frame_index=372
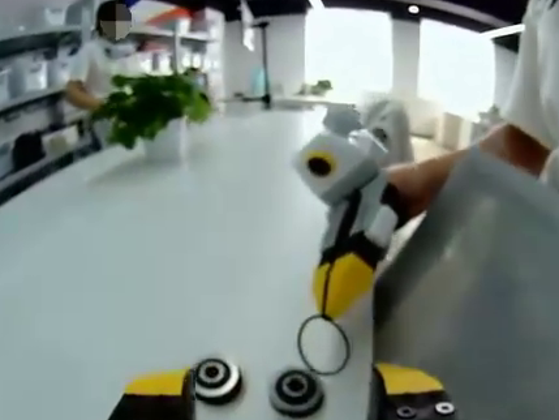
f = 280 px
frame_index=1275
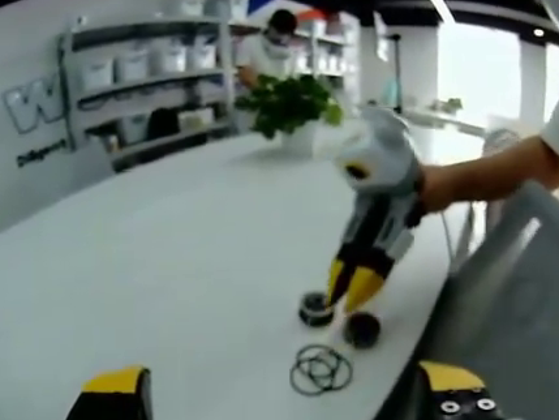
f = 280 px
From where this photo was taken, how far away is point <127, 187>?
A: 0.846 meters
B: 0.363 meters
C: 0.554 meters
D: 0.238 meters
A
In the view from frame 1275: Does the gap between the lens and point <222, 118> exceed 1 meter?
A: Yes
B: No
A
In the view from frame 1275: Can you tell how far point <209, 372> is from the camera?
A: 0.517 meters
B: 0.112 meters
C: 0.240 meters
C
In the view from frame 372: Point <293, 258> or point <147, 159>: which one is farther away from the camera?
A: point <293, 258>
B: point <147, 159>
B
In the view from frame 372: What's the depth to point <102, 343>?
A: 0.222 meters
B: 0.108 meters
A
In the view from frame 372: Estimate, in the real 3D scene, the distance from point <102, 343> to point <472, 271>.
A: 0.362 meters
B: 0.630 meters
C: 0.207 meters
A
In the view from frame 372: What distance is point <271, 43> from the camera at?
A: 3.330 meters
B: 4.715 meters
B
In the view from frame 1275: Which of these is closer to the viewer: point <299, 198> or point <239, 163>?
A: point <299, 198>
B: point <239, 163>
A
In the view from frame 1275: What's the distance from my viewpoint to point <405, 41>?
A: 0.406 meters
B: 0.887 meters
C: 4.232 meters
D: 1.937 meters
C
